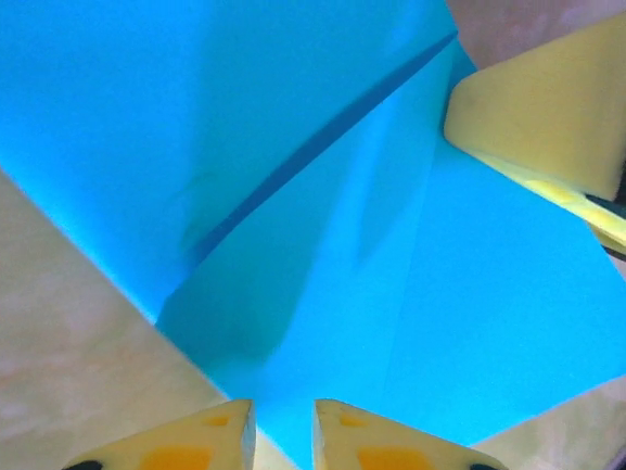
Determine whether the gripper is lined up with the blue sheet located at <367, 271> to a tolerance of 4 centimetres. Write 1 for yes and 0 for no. 1
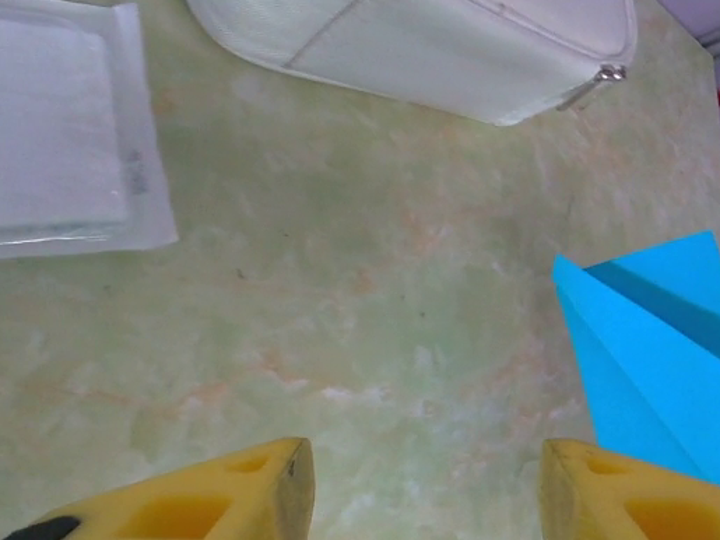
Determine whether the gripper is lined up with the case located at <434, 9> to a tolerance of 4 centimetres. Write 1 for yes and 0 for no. 0
